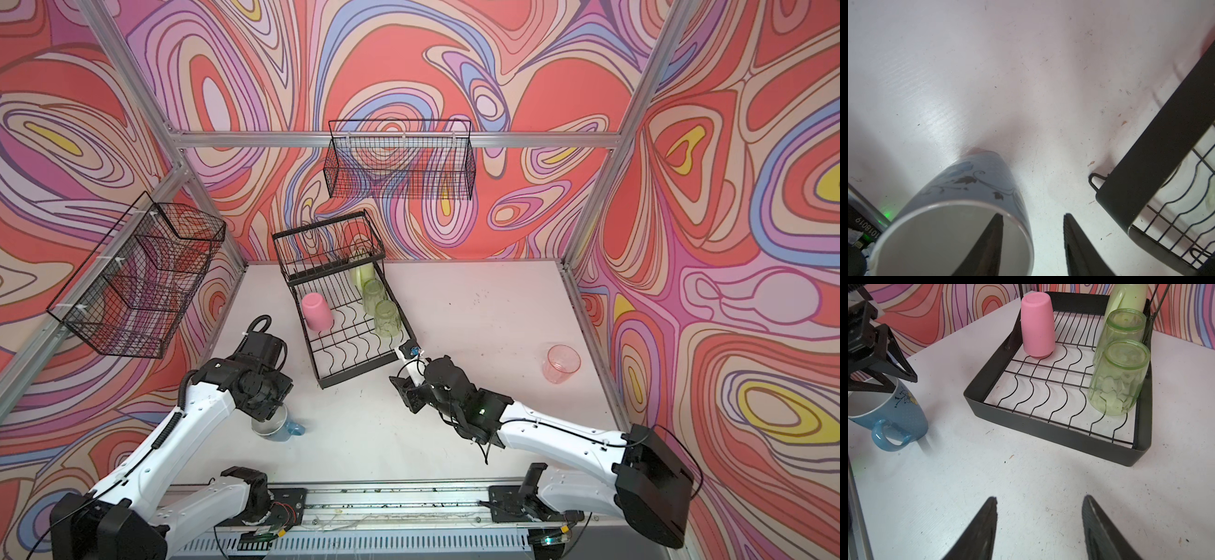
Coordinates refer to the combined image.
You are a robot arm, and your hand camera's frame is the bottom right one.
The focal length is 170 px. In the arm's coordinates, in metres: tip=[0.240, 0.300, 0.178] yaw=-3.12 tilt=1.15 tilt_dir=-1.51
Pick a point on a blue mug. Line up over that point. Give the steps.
Blue mug: at (891, 412)
Spot straight below the gripper: (1046, 533)
Gap right in the image ≈ -0.226 m
Gap up in the image ≈ 0.139 m
Image right, in the arm's axes = (cos(yaw), sin(yaw)) = (cos(-3.12), sin(-3.12)) = (-1.000, -0.022)
Image up, in the arm's axes = (-sin(yaw), cos(yaw)) = (0.022, -1.000)
Move = gap right · image right + gap up · image up = -0.226 · (-1.000, -0.022) + 0.139 · (0.022, -1.000) = (0.229, -0.134) m
Goal = tip + move = (0.240, 0.300) + (0.229, -0.134) = (0.469, 0.166) m
Length of the move = √(0.229² + (-0.134)²) = 0.265 m
Lined up before the move (within 0.02 m)? 0.265 ≥ 0.02, so no
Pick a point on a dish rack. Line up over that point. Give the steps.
Dish rack: at (1053, 433)
Spot straight below the gripper: (1046, 533)
Gap right in the image ≈ 0.017 m
Gap up in the image ≈ 0.110 m
Image right, in the arm's axes = (cos(yaw), sin(yaw)) = (cos(-3.12), sin(-3.12)) = (-1.000, -0.022)
Image up, in the arm's axes = (-sin(yaw), cos(yaw)) = (0.022, -1.000)
Move = gap right · image right + gap up · image up = 0.017 · (-1.000, -0.022) + 0.110 · (0.022, -1.000) = (-0.015, -0.110) m
Goal = tip + move = (0.240, 0.300) + (-0.015, -0.110) = (0.225, 0.190) m
Length of the move = √((-0.015)² + (-0.110)²) = 0.111 m
Lined up before the move (within 0.02 m)? 0.111 ≥ 0.02, so no
